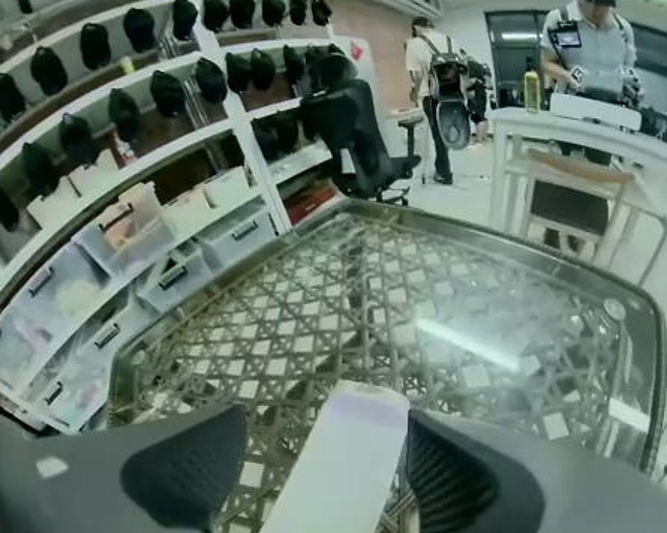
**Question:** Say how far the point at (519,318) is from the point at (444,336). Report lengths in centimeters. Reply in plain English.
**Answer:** ~9.1 cm

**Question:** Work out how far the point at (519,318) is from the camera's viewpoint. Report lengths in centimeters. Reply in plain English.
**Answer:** The depth is 20.4 cm.

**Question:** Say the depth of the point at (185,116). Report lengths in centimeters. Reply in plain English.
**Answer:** Roughly 138.6 cm.

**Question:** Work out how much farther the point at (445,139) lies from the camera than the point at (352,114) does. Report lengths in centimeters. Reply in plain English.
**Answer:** By about 71.8 cm.

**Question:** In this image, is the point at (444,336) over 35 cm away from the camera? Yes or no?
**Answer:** No

